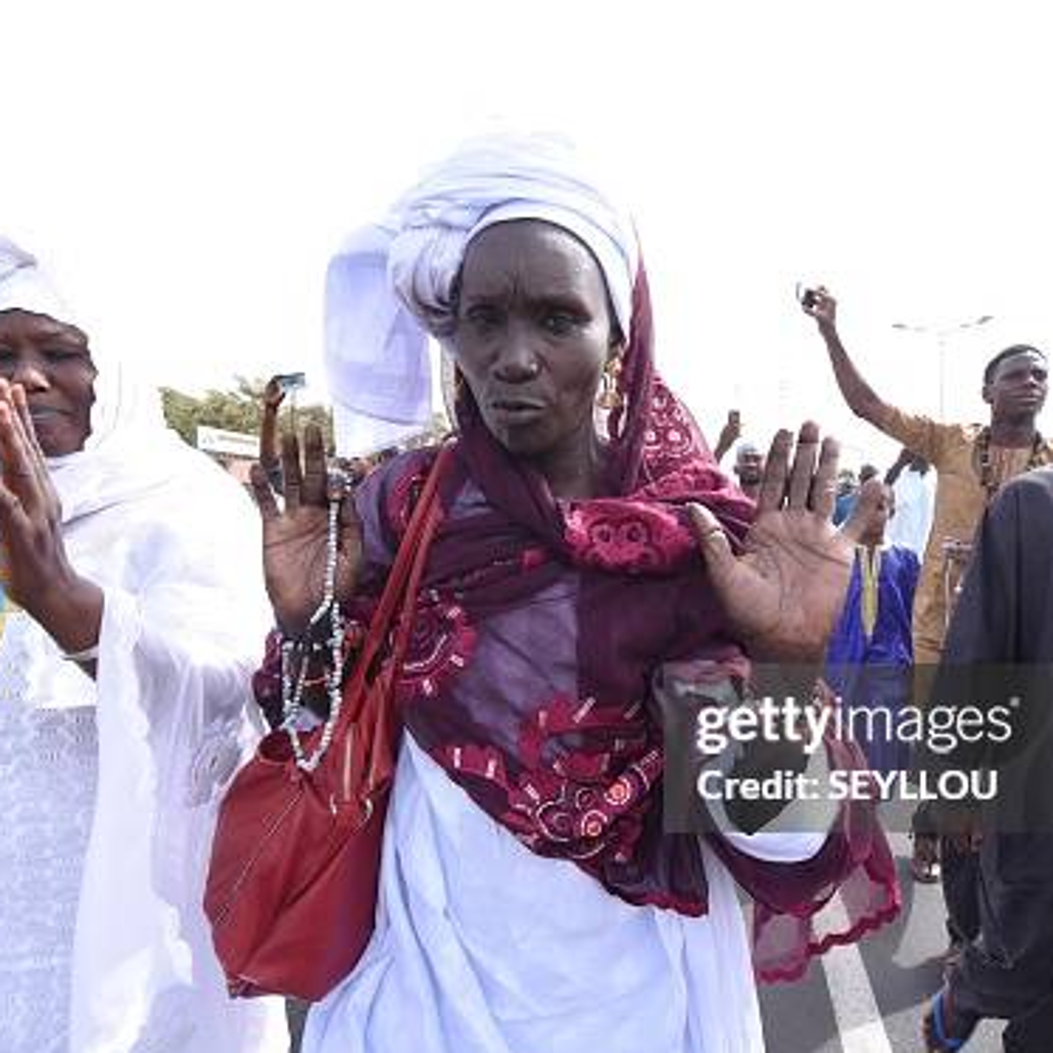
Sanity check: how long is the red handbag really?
In the real world, the longest dimension of the red handbag is about 524 mm.
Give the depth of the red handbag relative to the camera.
Relative to the camera, the red handbag sits at a depth of 1059 mm.
